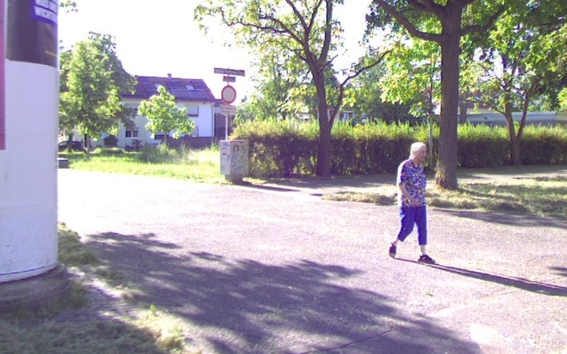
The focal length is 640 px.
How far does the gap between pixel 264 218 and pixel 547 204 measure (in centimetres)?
585

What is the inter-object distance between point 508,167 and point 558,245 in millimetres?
20141

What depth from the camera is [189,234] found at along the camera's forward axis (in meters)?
9.41

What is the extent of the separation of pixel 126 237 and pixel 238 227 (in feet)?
6.17

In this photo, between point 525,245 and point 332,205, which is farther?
point 332,205

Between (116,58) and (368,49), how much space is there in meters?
36.4

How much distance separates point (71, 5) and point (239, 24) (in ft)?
26.8

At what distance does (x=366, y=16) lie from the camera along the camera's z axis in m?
18.7

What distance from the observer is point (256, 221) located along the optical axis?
1100 cm

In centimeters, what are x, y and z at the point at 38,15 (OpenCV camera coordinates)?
(-204, -130, 516)

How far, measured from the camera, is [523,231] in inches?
420

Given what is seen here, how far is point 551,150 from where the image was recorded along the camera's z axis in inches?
1365

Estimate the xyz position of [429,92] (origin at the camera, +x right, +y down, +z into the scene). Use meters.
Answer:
(6.21, -3.51, 27.56)

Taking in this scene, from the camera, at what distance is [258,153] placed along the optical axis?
2122 centimetres

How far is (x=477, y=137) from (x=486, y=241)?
2118cm

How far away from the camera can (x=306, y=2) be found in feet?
77.6

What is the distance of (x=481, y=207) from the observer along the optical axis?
13423 millimetres

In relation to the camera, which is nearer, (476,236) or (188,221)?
(476,236)

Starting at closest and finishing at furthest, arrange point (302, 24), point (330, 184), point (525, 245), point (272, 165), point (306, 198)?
point (525, 245), point (306, 198), point (330, 184), point (302, 24), point (272, 165)

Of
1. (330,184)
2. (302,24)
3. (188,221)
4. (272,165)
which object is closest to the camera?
(188,221)

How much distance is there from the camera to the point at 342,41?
847 inches

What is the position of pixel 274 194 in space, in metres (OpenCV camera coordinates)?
(-0.23, 0.41, 15.71)
